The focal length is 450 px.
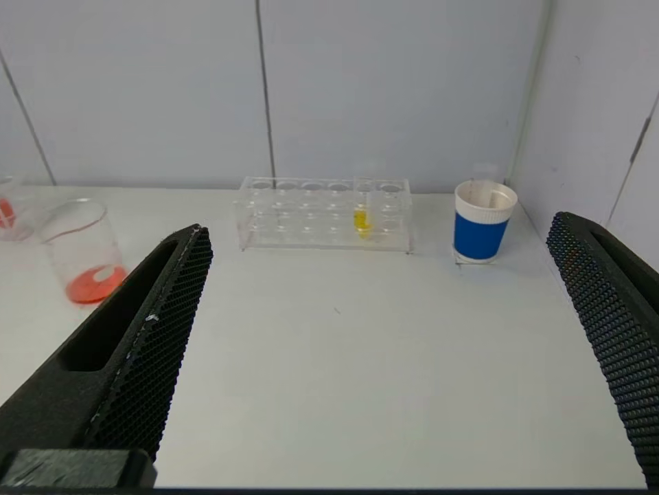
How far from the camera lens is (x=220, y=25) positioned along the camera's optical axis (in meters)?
0.641

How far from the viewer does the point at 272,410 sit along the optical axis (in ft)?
1.374

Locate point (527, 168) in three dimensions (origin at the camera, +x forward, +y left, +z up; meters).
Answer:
(0.697, -0.314, 0.125)

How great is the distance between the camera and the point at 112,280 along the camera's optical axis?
1.804 ft

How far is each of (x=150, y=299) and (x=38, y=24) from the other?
75.4cm

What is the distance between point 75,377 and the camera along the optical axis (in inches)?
3.03

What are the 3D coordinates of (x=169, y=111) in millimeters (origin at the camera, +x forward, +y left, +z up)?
(721, 254, 216)

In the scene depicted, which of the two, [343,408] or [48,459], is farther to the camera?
[343,408]

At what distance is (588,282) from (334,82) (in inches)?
24.85

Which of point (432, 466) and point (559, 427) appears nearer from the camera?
point (432, 466)

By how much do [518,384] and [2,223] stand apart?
70.3cm

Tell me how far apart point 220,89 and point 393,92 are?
26.5cm

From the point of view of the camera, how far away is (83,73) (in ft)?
2.275

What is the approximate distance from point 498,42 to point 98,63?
591mm

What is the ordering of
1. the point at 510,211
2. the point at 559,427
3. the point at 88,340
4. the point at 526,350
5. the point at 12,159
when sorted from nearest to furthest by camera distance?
1. the point at 88,340
2. the point at 559,427
3. the point at 526,350
4. the point at 510,211
5. the point at 12,159

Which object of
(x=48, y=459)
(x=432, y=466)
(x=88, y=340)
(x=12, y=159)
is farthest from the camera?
(x=12, y=159)

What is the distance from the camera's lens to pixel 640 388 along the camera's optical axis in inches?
3.25

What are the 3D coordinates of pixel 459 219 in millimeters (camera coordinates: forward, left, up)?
(570, -168, 36)

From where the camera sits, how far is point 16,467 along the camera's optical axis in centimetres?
6.2

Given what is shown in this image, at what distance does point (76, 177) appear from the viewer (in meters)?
0.802

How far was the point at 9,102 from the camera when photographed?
0.729m

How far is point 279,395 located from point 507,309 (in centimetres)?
28.4

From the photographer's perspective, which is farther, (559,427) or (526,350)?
(526,350)
